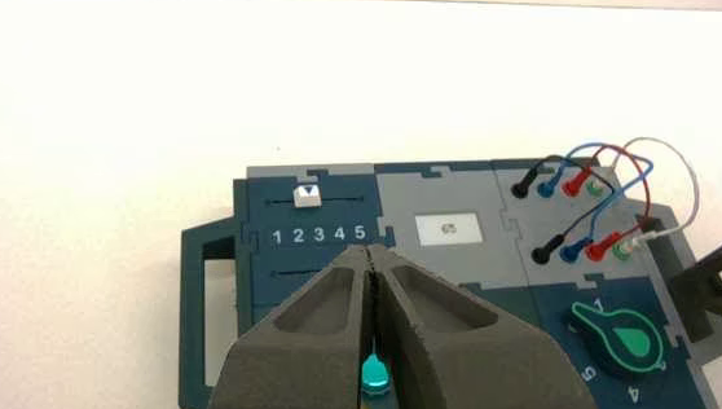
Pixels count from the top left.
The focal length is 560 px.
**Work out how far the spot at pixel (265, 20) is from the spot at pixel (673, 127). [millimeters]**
Roughly 473 millimeters.

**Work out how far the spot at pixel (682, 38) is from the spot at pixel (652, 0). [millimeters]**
Roughly 61 millimeters.

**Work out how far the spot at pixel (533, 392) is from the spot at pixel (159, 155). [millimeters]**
Roughly 485 millimeters.

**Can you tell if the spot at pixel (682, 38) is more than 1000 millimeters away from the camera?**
no

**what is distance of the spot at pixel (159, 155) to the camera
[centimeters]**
50.7 centimeters.

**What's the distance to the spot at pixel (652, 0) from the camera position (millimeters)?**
Around 728 millimeters.

